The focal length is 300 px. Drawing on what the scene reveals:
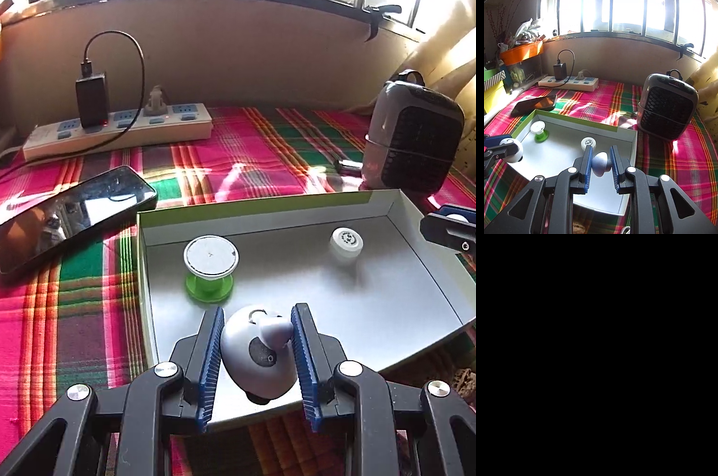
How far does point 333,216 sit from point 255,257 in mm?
86

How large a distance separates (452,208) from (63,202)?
0.321 metres

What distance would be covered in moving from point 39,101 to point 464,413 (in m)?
0.609

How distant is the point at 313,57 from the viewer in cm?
45.2

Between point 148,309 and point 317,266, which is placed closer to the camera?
point 148,309

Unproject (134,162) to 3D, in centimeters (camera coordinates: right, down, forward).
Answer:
(-12.1, -8.7, 31.9)

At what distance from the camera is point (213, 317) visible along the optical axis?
0.109 metres

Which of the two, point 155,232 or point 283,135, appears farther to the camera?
point 283,135

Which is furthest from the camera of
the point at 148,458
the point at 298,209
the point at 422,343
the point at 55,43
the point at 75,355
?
the point at 55,43

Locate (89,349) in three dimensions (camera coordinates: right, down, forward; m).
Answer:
(-0.095, 0.071, 0.162)

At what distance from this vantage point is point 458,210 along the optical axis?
0.523 feet

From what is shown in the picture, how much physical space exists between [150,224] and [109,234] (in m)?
0.051

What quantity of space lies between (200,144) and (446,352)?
13.62 inches

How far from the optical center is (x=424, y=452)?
0.154 feet

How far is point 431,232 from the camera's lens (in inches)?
6.32

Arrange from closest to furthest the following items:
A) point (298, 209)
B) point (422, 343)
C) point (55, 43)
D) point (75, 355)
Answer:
1. point (75, 355)
2. point (422, 343)
3. point (298, 209)
4. point (55, 43)

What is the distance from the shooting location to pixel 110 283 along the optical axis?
0.654 ft

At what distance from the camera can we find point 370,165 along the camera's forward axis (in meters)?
0.295

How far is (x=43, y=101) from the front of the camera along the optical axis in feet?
1.305

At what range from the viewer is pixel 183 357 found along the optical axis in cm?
8.7

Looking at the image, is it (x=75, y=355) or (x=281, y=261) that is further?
(x=281, y=261)

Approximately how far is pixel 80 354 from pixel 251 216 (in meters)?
0.161

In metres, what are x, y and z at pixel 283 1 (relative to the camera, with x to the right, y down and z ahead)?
(0.070, -0.399, 0.375)
